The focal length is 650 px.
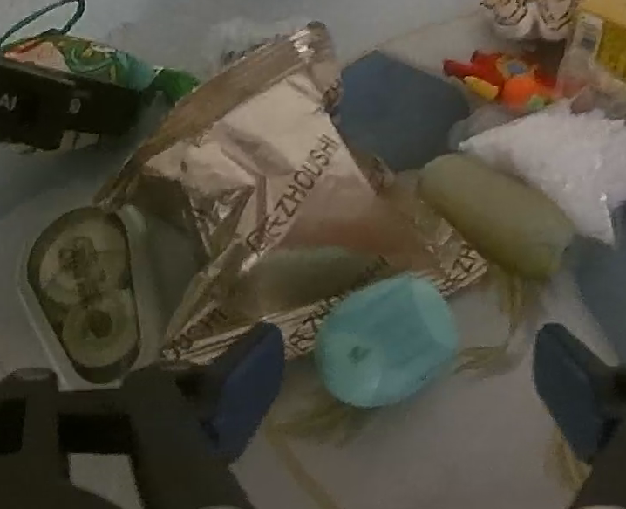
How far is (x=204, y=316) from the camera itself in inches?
6.88

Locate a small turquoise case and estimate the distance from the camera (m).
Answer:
(387,350), 0.166 m

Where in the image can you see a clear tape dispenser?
(85, 280)

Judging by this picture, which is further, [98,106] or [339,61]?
[339,61]

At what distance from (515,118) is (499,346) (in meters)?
0.092

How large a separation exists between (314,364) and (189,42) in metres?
0.178

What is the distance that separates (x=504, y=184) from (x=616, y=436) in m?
0.128

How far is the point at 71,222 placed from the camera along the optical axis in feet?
0.709

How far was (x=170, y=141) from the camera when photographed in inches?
7.41

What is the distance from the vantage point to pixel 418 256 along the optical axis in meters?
0.193

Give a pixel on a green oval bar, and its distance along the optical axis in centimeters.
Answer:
(499, 210), 18.8 centimeters

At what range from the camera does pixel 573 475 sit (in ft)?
0.512

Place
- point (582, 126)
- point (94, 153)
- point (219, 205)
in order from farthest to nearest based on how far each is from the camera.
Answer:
1. point (94, 153)
2. point (582, 126)
3. point (219, 205)

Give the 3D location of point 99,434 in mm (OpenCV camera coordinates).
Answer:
(-31, 26, 88)

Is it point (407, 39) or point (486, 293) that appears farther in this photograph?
point (407, 39)

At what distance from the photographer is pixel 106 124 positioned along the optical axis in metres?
0.221

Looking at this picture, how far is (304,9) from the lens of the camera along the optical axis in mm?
294

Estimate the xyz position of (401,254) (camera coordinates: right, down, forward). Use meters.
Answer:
(0.026, 0.000, 0.190)

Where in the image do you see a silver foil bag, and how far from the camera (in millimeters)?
(272, 184), 178 millimeters

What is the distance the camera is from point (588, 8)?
0.671 ft

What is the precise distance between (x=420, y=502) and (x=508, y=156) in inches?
4.31
